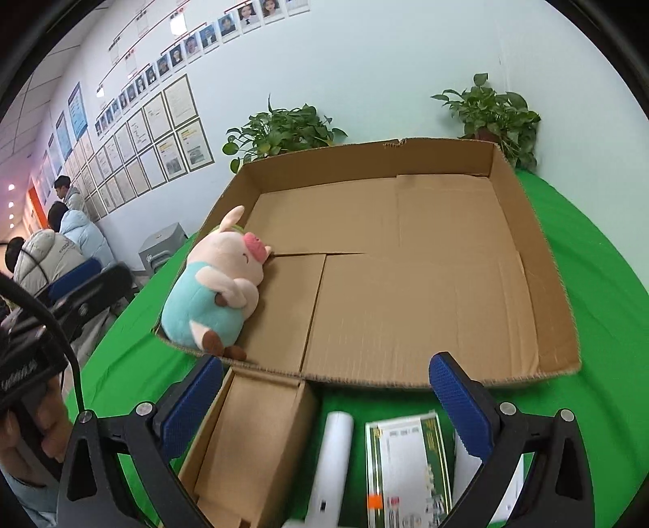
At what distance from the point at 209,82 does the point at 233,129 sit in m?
0.387

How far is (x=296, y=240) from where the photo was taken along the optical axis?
0.368 metres

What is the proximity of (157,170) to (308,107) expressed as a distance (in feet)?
4.581

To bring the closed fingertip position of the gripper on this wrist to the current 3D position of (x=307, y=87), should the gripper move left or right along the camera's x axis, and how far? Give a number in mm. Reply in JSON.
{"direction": "left", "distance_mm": 97}

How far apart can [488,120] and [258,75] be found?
1.205 metres

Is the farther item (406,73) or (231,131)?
(231,131)

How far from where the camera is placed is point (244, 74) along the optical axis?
99.7cm

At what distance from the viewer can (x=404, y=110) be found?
3.290 ft

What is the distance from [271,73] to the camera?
38.63 inches

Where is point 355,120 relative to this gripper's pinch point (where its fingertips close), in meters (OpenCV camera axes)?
(0.153, -0.861, 0.965)

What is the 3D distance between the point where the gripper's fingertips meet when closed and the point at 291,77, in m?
1.414

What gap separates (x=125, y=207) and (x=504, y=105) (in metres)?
3.172

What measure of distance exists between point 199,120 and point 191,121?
0.083 meters

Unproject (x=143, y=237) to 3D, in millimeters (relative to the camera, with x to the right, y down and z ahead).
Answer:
(-1953, -458, 2124)

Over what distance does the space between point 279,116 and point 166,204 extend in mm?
1327

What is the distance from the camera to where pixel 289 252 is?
0.356 meters

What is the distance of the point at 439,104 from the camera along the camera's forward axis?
36.77 inches

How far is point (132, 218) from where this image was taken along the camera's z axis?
6.506 ft

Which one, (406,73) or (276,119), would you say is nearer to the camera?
(406,73)

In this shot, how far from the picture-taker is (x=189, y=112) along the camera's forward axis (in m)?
1.211

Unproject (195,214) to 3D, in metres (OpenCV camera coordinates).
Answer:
(-1.037, -0.526, 1.751)

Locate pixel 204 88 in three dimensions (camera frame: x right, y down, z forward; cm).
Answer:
(-75.0, -119.0, 106.4)

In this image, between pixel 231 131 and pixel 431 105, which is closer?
pixel 431 105

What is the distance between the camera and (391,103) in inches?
39.09
